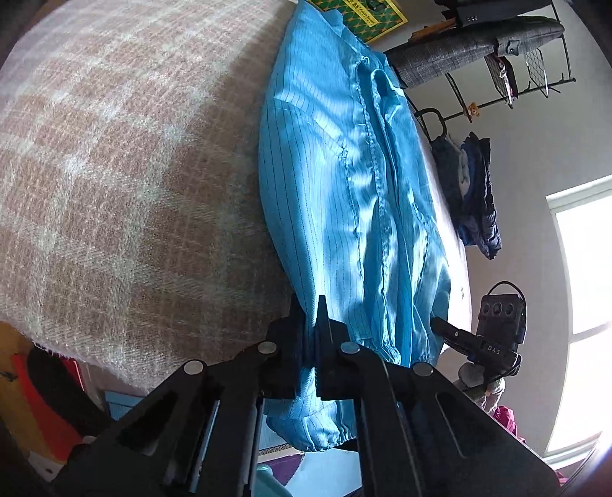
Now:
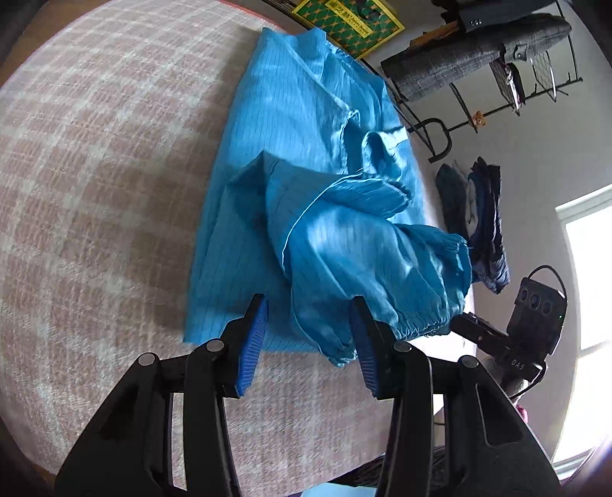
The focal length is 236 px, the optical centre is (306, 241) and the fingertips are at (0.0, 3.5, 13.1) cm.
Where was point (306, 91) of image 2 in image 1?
[331, 40]
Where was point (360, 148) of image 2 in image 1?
[369, 80]
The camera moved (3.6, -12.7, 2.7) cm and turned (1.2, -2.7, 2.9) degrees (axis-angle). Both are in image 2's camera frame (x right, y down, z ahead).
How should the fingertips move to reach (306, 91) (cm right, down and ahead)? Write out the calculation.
Match in image 1: (331, 40)
Lens distortion: too large to triangulate
Depth by eye ≈ 24.5 cm
Right of the camera ≈ 0.1 cm
Down from the camera ≈ -18.2 cm
Offset = (right, down, depth) - fingertips = (0.1, -18.2, 24.5) - (0.0, 3.5, 13.1) = (0.1, -21.7, 11.4) cm
Between the fingers? no
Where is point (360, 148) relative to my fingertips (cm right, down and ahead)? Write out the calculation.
Match in image 1: (369, 80)
Lens distortion: too large to triangulate
Depth by eye ≈ 26.1 cm
Right of the camera ≈ 6.5 cm
Down from the camera ≈ -11.1 cm
Offset = (right, down, depth) - fingertips = (6.5, -11.1, 26.1) - (0.0, 3.5, 13.1) = (6.5, -14.6, 13.0) cm
Between the fingers? no
